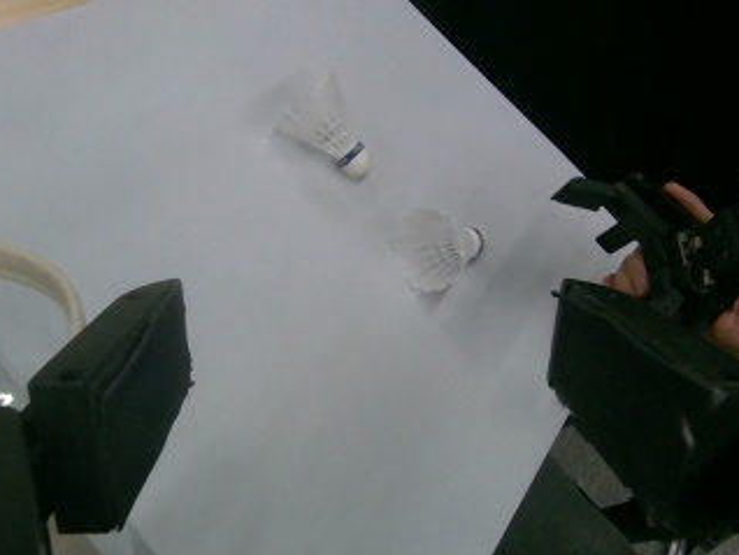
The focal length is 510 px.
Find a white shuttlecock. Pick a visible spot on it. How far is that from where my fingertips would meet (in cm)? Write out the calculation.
Where the fingertips would meet: at (362, 312), depth ≈ 11.4 cm
White shuttlecock: at (435, 244), depth ≈ 42.0 cm
Ahead = object depth − fingertip depth = 42.0 − 11.4 = 30.6 cm
Right of the fingertips ≈ 8.7 cm
Down from the fingertips ≈ -3.6 cm
Total distance = √(ahead² + right² + down²) = √(30.6² + 8.7² + (-3.6)²) = 32.0 cm
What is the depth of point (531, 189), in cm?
49.6
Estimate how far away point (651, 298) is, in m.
0.355
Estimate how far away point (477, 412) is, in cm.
37.6
